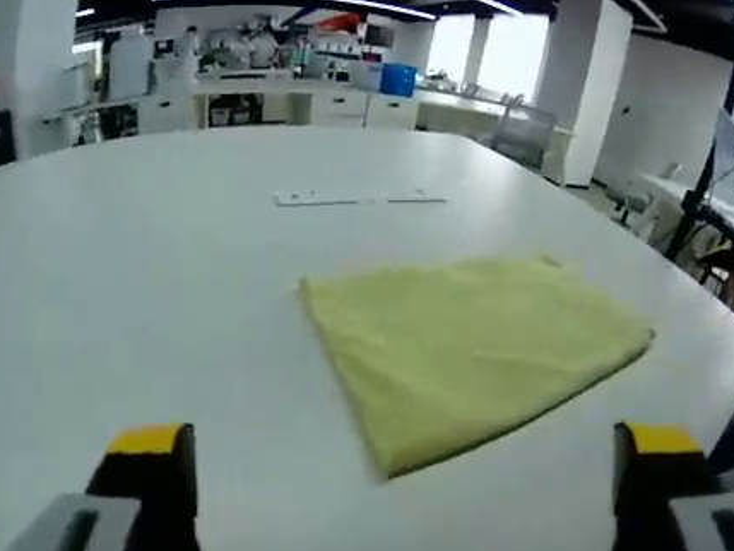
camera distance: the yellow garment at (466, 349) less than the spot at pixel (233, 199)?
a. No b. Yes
b.

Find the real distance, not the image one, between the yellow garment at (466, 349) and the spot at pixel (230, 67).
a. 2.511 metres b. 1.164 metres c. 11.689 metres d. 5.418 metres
d.

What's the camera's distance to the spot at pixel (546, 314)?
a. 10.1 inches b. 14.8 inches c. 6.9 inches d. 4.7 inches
b.

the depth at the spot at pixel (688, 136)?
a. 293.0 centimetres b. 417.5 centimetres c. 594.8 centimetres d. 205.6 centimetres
a.

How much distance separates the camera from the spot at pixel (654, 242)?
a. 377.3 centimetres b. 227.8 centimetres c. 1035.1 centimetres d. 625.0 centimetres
b.

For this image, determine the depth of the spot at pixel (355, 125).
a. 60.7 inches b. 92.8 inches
b.

